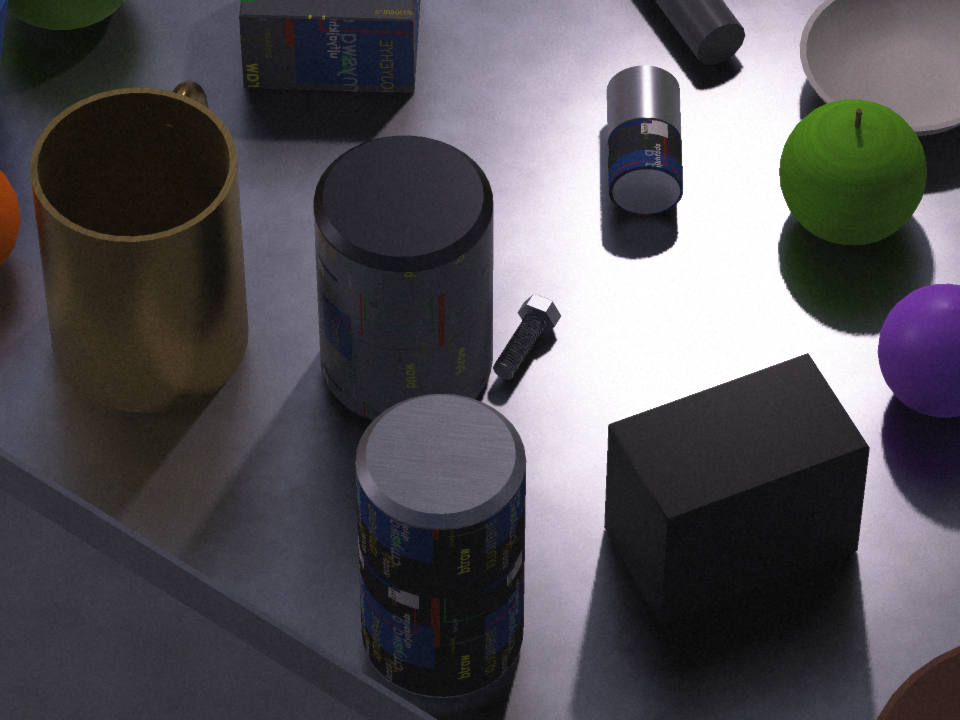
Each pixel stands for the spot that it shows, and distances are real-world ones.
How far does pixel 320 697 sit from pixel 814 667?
3.169ft

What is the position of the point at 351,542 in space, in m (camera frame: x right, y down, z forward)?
(-0.053, 0.076, 1.734)

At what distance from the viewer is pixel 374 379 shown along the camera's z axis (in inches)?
68.77

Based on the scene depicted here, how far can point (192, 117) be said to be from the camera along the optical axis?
1744 millimetres

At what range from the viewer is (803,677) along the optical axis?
169.1cm

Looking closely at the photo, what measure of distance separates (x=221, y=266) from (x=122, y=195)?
8.1 cm

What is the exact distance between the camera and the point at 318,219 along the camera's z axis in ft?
5.593

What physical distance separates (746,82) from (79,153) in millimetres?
325

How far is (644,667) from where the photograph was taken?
1.694m

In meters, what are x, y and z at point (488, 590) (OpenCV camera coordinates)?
(0.003, 0.090, 1.632)

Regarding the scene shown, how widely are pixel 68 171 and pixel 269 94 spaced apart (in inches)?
6.36

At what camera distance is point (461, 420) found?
1.619m

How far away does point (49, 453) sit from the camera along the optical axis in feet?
5.786

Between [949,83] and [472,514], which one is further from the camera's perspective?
[949,83]

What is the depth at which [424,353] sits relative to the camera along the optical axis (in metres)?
1.731

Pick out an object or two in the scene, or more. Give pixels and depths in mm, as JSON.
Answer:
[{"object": "can", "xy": [404, 273], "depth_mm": 1690}, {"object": "bolt", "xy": [525, 336], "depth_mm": 1789}]

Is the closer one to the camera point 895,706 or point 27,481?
point 895,706

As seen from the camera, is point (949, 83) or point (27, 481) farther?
point (949, 83)
